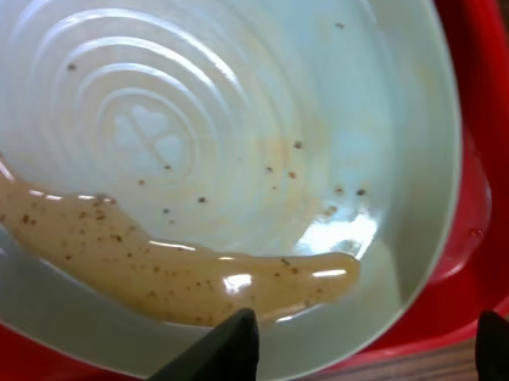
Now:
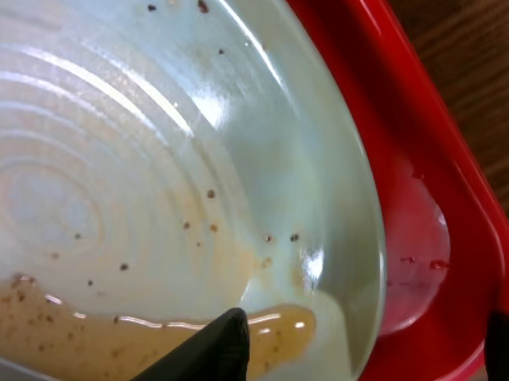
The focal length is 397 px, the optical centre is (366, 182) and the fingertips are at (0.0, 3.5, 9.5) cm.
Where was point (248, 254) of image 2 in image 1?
[316, 202]
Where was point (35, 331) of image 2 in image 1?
[101, 248]
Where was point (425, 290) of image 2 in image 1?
[461, 252]
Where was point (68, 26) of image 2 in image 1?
out of view
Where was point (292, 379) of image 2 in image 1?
[331, 318]
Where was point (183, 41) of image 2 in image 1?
[308, 12]
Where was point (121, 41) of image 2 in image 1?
[255, 4]
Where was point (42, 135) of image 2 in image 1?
[162, 73]
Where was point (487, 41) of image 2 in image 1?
out of view
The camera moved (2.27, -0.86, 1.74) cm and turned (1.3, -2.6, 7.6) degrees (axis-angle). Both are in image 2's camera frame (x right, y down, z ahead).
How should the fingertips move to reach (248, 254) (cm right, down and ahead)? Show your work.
Match in image 1: (316, 202)
Lens distortion: small
With the camera's turn undone = (316, 202) rotated by (-1.3, 2.6, -7.6) degrees = (338, 216)
Disparity in x = 338 − 248 = 90 px
Pixels from centre = 338 − 366 = -28 px
Depth = (focal length × move right − pixels from centre × move ahead) / disparity = (397 × 2.27 − (-28) × 1.74) / 90 = (901.19 − (-48.72)) / 90 = 949.91 / 90 = 10.6 cm
Right of the camera = (x − centre x) × depth / focal length = (248 − 366) × 10.6 / 397 = -3.2 cm
Down from the camera = (y − centre y) × depth / focal length = (254 − 182) × 10.6 / 397 = 1.9 cm
Offset = (right, down, depth) − fingertips = (-3.2, 1.9, 10.6) − (0.0, 3.5, 9.5) = (-3.2, -1.6, 1.1) cm
Is that point where the fingertips would close? no
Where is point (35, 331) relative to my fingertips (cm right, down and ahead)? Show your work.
Match in image 1: (101, 248)
Lens distortion: small
With the camera's turn undone = (101, 248) rotated by (-1.3, 2.6, -7.6) degrees = (136, 288)
Disparity in x = 136 − 35 = 101 px
Pixels from centre = 136 − 366 = -230 px
Depth = (focal length × move right − pixels from centre × move ahead) / disparity = (397 × 2.27 − (-230) × 1.74) / 101 = (901.19 − (-400.2)) / 101 = 1301.39 / 101 = 12.9 cm
Right of the camera ≈ -10.9 cm
Down from the camera ≈ 4.9 cm
Offset = (right, down, depth) − fingertips = (-10.9, 4.9, 12.9) − (0.0, 3.5, 9.5) = (-10.9, 1.4, 3.4) cm
Is that point where the fingertips would close? no
